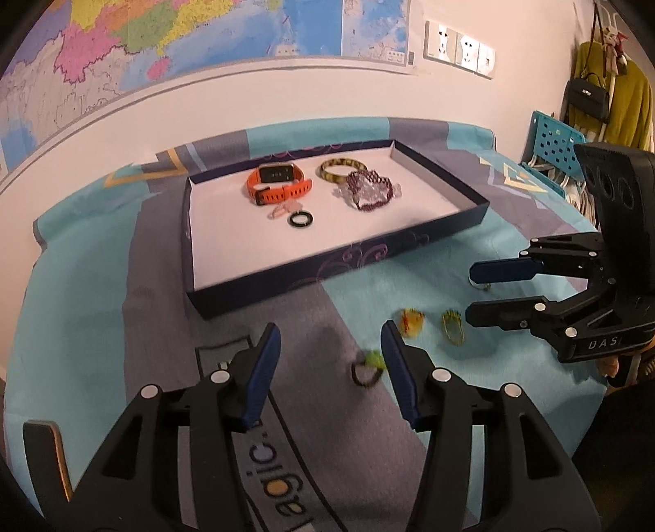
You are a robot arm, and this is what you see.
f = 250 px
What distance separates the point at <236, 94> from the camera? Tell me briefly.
Close to 29 centimetres.

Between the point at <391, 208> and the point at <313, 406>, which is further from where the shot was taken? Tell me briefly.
Looks like the point at <391, 208>.

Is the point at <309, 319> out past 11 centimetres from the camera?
Yep.

